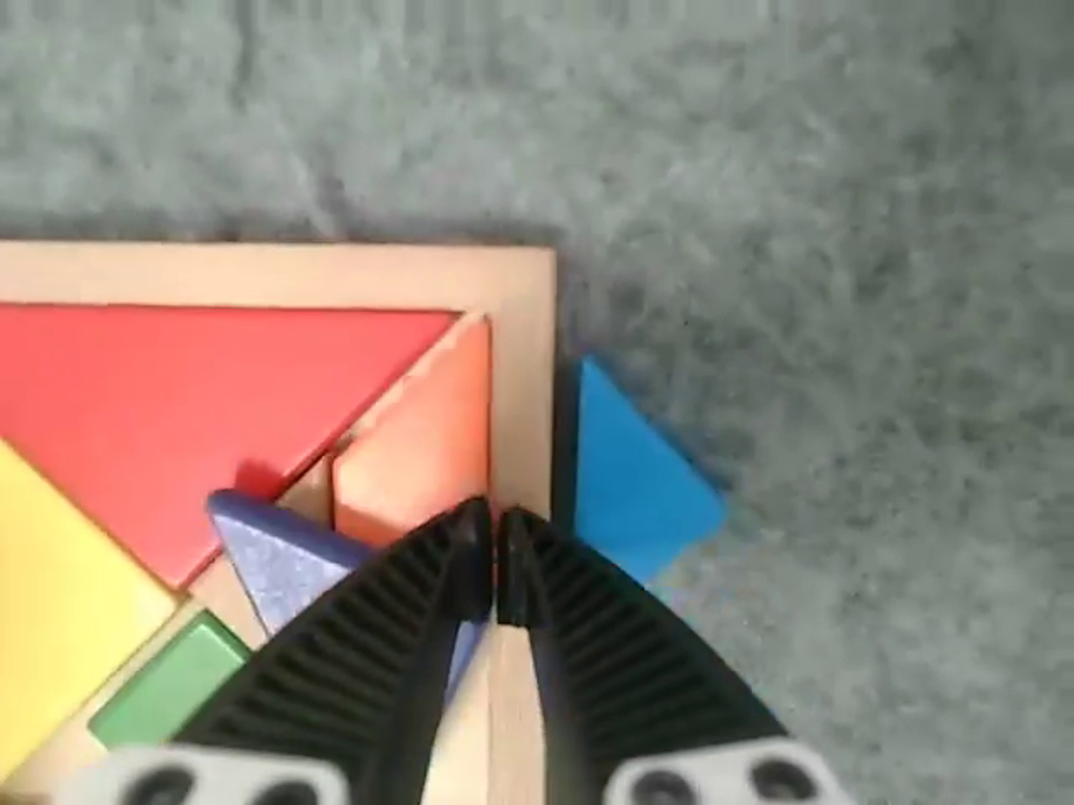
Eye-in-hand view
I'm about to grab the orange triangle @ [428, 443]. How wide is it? 0.022 metres wide.
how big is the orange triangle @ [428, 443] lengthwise Approximately 0.034 metres.
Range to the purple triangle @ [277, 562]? Somewhere near 0.119 metres.
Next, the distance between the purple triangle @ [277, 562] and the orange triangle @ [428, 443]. Somewhere around 0.030 metres.
